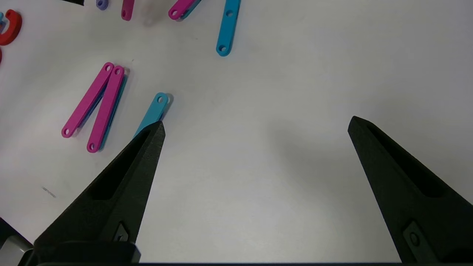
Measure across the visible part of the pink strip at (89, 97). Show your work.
True size ≈ 12.9 cm
Endpoints: (64, 137), (112, 64)
Size in pixels = √((112 - 64)² + (137 - 64)²) = 87 px
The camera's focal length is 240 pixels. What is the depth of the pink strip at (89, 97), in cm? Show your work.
Distance = focal length · true size / size in pixels = 240 · 12.9 / 87 = 35.6 cm
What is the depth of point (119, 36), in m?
0.373
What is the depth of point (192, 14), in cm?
34.0
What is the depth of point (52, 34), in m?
0.421
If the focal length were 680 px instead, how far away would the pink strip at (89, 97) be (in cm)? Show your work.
Distance = focal length · true size / size in pixels = 680 · 12.9 / 87 = 100.8 cm
